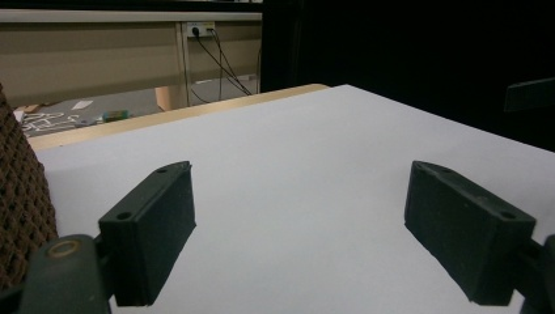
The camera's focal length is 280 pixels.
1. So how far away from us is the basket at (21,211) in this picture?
The depth is 17.5cm.
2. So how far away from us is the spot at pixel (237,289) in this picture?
The depth is 21.5cm.
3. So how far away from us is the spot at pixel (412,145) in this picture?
The depth is 44.5cm.
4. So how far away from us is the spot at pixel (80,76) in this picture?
The depth is 140.9cm.
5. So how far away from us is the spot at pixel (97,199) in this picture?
The depth is 29.1cm.
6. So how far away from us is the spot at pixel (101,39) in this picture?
The depth is 139.0cm.
